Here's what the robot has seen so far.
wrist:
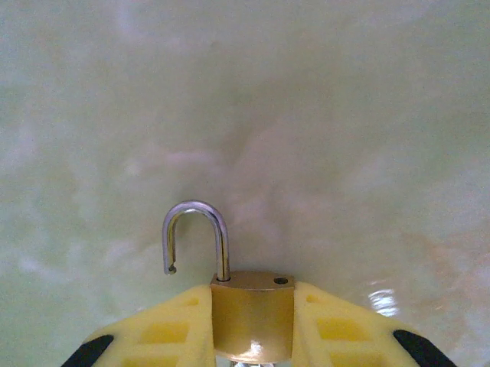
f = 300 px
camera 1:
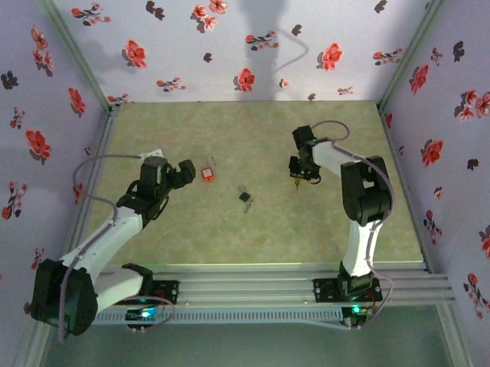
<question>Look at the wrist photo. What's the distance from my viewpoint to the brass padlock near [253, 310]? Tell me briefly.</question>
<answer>0.082 m or so.</answer>
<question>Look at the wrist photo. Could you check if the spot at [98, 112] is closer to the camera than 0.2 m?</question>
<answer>yes</answer>
